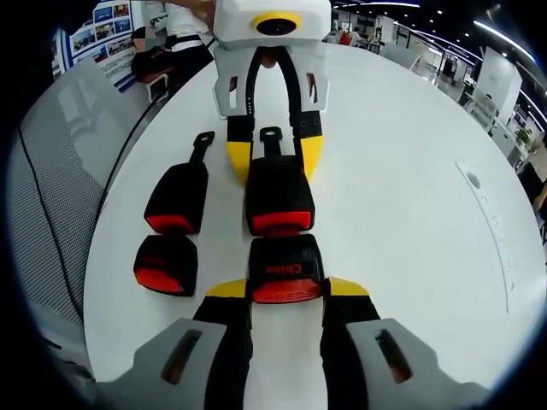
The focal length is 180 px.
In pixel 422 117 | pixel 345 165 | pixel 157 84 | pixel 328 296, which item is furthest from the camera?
pixel 157 84

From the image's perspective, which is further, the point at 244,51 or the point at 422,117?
the point at 422,117

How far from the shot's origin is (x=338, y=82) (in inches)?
13.99

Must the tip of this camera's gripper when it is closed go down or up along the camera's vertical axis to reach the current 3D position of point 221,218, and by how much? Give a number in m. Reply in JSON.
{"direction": "up", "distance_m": 0.049}

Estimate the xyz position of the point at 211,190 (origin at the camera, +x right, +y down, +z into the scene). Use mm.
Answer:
(-71, -14, 181)

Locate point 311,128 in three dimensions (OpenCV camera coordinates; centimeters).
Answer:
(2.8, -6.7, 15.1)

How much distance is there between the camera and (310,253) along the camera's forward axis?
0.118 m

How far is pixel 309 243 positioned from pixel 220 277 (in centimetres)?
7.6

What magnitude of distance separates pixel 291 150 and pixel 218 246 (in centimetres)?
13.8

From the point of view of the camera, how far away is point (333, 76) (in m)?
0.383

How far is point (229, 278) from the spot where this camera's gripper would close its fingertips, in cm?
4.4

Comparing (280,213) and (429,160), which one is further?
(429,160)

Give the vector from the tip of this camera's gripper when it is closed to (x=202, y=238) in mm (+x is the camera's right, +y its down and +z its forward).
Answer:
(-72, -31, 25)

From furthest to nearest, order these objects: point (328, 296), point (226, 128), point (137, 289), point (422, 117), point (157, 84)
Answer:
point (157, 84), point (422, 117), point (226, 128), point (137, 289), point (328, 296)

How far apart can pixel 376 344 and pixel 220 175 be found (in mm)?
198

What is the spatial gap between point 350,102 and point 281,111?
14.1 centimetres

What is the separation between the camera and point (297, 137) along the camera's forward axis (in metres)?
0.155

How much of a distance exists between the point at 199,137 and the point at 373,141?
25.0cm

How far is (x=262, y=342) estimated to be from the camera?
10.2 centimetres

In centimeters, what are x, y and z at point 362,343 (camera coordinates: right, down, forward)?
(3.1, 5.2, 4.7)

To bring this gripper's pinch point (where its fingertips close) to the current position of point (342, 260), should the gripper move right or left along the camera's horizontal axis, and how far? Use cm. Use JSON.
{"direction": "right", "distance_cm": 4.7}

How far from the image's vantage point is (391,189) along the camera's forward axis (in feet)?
0.591

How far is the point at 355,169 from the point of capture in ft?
0.642

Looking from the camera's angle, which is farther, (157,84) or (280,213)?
(157,84)

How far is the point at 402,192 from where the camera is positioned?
0.177 meters

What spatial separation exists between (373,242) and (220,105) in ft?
0.580

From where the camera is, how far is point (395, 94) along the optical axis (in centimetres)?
34.2
